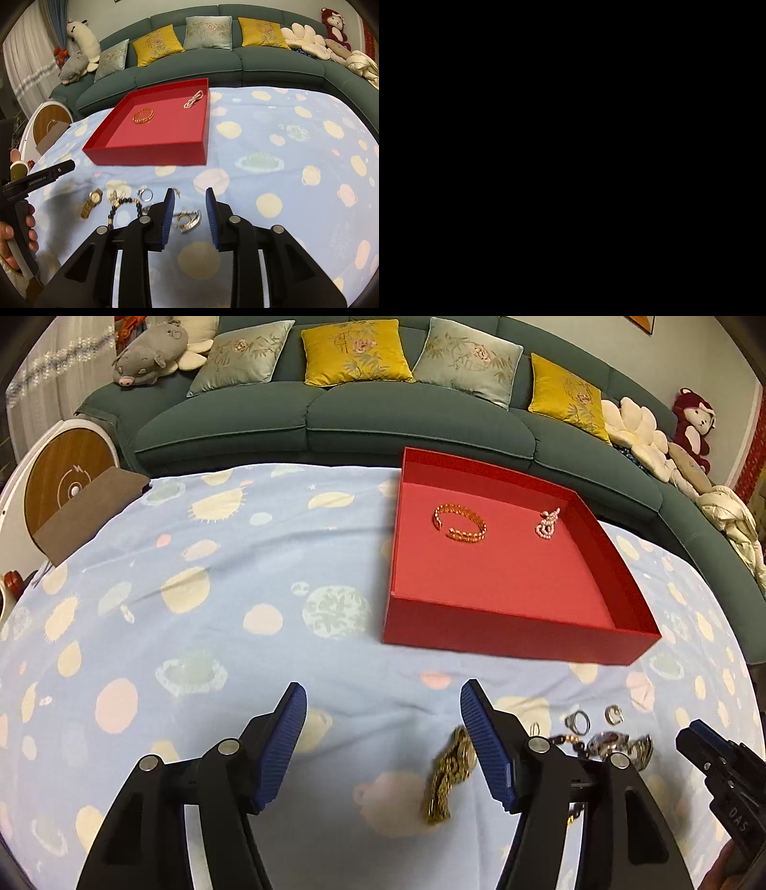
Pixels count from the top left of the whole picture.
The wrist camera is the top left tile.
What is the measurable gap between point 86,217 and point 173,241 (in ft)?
0.526

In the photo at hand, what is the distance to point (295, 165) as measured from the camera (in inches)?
6.96

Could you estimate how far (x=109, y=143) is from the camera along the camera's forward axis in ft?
1.014

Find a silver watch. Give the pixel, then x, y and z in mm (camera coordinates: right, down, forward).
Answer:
(188, 220), at (-1, 80, 162)

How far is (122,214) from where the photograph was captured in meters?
0.183

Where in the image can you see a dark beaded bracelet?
[123,206]

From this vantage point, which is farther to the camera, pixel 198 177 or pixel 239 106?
pixel 239 106

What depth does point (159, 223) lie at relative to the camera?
74 mm

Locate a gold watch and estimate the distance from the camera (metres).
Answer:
(91, 204), 0.200 metres

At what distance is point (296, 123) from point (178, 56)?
39.22 inches

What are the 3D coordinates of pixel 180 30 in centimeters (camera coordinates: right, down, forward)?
(-8.8, -116.3, 100.6)

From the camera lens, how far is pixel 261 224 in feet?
0.456

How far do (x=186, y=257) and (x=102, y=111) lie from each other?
53.1cm

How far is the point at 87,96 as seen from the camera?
960 mm

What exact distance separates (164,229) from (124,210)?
0.147 meters

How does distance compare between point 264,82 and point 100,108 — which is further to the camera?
point 100,108

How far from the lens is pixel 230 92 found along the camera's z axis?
0.355m

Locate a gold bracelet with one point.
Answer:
(143, 115)

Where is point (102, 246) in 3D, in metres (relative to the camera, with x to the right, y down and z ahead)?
(-0.041, 0.044, 0.049)

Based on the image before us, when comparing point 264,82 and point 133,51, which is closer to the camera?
point 264,82

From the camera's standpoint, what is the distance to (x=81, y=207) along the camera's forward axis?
0.199m

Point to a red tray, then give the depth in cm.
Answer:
(147, 156), 21.6 cm
